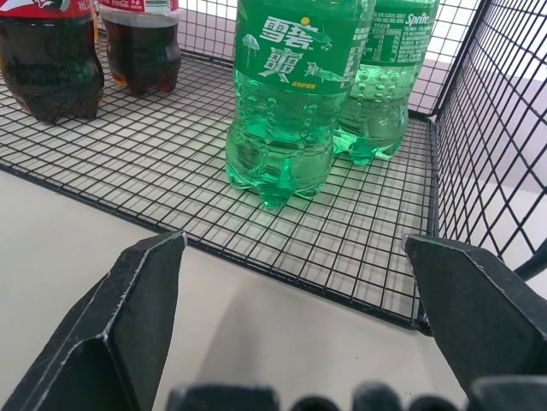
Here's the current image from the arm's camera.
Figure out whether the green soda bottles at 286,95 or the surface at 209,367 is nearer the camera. Pretty sure it's the surface at 209,367.
